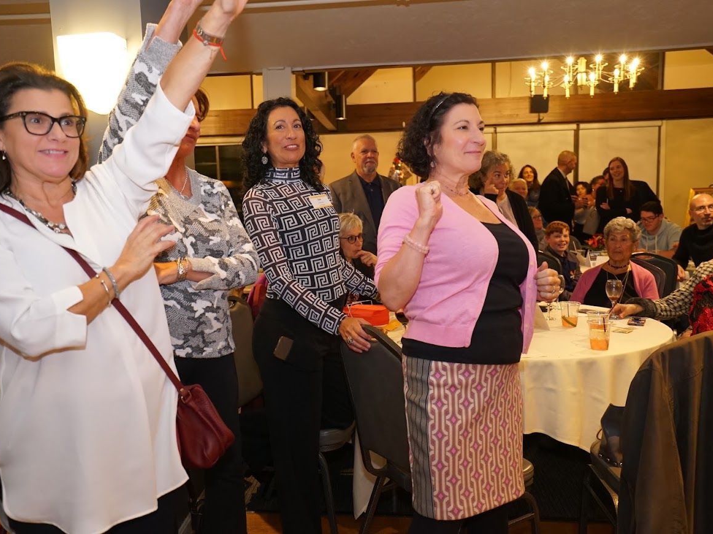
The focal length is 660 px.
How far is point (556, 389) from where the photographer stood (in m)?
2.74

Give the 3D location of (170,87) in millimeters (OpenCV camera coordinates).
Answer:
(-398, -384, 1402)

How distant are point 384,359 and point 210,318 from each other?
0.60 metres

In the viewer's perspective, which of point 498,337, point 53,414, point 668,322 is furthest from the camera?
point 668,322

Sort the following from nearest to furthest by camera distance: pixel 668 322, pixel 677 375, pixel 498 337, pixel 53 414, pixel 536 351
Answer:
pixel 53 414
pixel 677 375
pixel 498 337
pixel 536 351
pixel 668 322

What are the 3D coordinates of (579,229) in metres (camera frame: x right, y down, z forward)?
(3.27, -0.55, 9.79)

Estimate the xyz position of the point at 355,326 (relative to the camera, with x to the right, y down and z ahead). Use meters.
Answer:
(0.00, 0.21, 2.31)

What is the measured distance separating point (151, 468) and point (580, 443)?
1950 millimetres

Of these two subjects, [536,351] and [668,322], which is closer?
[536,351]

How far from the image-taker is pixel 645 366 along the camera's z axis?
163 centimetres

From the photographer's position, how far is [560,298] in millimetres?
4853

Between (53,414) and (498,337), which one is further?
(498,337)

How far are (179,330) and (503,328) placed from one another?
1.02 meters

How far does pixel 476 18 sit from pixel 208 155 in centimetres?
833

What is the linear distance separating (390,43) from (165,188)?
445 cm

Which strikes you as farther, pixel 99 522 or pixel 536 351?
pixel 536 351

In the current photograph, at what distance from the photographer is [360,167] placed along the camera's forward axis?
17.6 feet

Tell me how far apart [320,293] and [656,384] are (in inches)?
50.2

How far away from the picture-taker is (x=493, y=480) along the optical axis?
2017mm

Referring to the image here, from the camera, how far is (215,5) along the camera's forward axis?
4.64ft

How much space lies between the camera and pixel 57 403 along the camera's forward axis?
136 centimetres

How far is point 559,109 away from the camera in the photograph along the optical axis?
1209 cm

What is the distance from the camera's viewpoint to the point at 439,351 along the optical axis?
191cm
